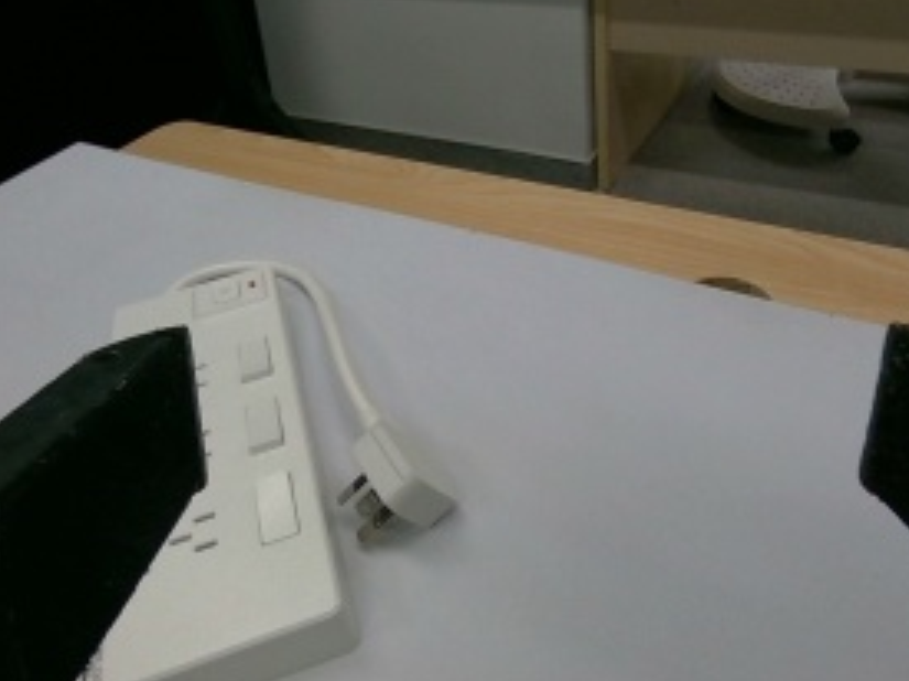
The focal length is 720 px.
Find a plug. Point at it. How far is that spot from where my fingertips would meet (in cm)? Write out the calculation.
Where the fingertips would meet: pixel (525, 345), depth ≈ 11.2 cm
Plug: pixel (398, 494), depth ≈ 25.6 cm
Forward = object depth - fingertip depth = 25.6 - 11.2 = 14.4 cm
Right of the fingertips ≈ -3.4 cm
Down from the fingertips ≈ 6.1 cm
Total distance = √(forward² + right² + down²) = √(14.4² + (-3.4)² + 6.1²) = 16.0 cm
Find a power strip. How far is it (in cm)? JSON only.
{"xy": [239, 613], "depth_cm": 23.3}
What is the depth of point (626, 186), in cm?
159.8
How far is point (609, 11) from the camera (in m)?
1.385
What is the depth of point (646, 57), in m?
1.624
